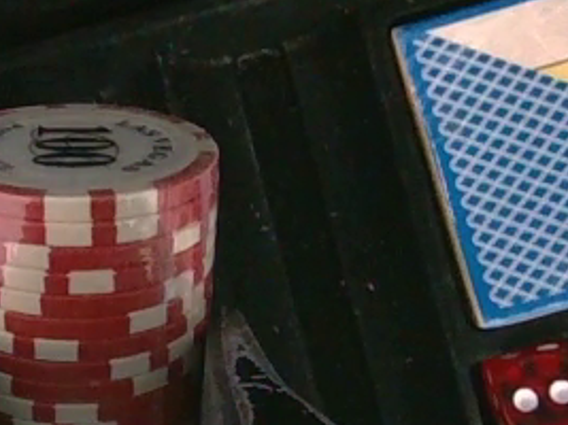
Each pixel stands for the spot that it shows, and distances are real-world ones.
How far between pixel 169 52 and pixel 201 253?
0.082 meters

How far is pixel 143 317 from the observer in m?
0.115

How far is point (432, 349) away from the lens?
20.0cm

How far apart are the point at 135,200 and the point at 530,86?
0.115m

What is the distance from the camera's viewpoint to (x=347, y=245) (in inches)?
8.17

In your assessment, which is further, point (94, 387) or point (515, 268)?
point (515, 268)

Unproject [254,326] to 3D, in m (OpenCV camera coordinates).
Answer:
(-0.007, 0.025, 0.205)

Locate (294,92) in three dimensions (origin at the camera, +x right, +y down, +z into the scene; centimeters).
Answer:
(0.1, -2.7, 21.1)

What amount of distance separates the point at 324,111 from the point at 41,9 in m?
0.067

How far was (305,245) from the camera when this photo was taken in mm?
208

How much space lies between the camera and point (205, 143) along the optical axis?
12.8cm

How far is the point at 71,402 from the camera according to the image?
4.51 inches

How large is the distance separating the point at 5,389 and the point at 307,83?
0.417 ft

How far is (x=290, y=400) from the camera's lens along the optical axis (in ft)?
0.331

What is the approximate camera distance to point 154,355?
117 mm

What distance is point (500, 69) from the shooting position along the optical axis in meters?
0.199

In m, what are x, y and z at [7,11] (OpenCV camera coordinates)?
(-0.056, -0.041, 0.179)

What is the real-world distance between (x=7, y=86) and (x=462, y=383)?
0.367 feet

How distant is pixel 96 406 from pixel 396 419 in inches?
4.00
